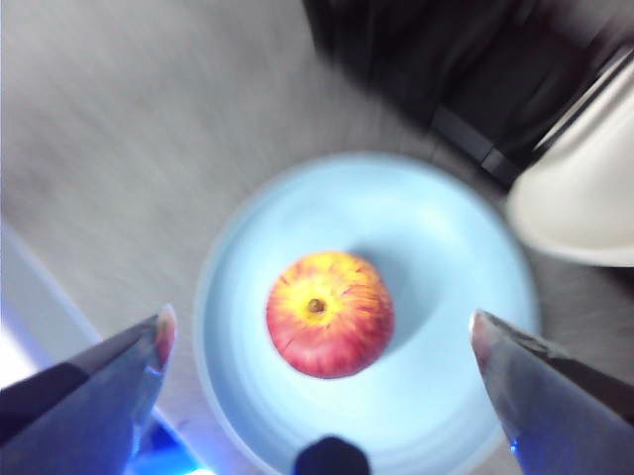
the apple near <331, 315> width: 6.4 cm
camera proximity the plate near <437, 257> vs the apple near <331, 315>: the apple
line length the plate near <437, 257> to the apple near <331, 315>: 9.4 cm
